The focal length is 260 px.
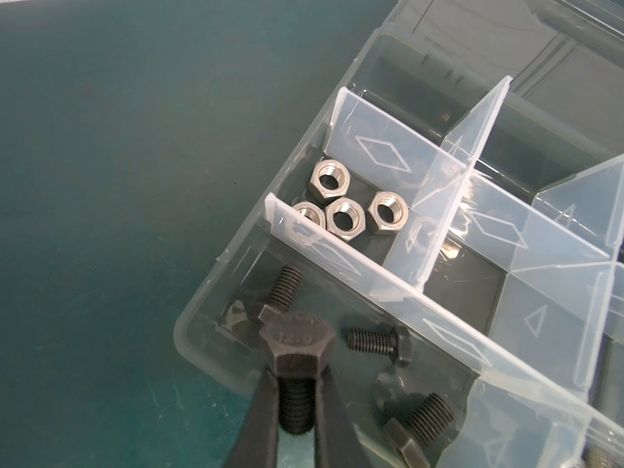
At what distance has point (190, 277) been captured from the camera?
148 millimetres

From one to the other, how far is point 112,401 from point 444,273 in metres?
0.198

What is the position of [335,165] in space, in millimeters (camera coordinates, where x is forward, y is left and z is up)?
(166, -14, 40)

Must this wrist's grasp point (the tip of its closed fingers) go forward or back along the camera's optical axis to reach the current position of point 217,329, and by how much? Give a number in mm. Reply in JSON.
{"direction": "forward", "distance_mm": 48}

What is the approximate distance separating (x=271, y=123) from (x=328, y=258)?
101 mm

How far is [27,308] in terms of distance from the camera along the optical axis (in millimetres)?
132

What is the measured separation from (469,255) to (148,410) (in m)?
0.205

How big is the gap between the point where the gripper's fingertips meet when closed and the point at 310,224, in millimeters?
59

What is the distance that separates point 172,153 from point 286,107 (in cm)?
8.4

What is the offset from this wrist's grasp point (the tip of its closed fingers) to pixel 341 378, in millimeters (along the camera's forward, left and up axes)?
(52, -24, -26)

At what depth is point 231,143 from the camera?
17.3cm

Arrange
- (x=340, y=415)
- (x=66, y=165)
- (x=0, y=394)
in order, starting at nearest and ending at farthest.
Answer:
(x=340, y=415) < (x=0, y=394) < (x=66, y=165)

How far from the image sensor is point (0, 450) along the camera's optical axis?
117 mm

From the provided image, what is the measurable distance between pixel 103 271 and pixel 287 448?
5.29 inches

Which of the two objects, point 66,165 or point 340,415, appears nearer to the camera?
point 340,415

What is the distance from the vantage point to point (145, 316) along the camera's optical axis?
14.0cm

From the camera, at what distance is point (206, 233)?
0.512 ft

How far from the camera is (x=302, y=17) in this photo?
0.680 feet

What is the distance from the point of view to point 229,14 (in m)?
0.198

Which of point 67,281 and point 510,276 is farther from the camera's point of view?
point 510,276

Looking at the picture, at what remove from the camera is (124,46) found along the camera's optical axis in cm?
17.7

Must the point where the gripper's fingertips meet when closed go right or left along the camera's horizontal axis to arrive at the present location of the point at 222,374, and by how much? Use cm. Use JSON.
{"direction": "left", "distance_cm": 4.0}

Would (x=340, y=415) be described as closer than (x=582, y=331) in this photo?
Yes

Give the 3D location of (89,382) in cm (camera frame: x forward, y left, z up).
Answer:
(12.9, 11.5, -7.2)

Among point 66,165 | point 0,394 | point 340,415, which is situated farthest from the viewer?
point 66,165

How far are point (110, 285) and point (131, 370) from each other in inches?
1.76

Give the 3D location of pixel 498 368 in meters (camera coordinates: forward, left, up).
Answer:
(0.131, -0.087, -0.059)
